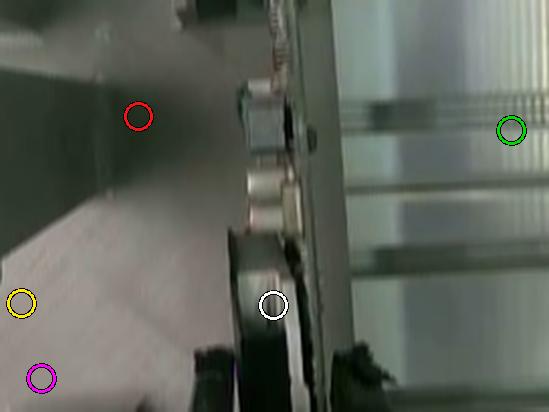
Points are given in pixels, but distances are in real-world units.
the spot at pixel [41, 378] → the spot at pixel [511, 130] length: 5.7 inches
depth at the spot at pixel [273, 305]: 5.6 inches
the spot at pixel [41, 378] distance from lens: 8.5 inches
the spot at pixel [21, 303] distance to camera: 8.4 inches
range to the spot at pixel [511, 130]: 8.6 inches
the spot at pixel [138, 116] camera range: 8.2 inches
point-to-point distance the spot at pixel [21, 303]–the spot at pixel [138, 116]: 2.3 inches
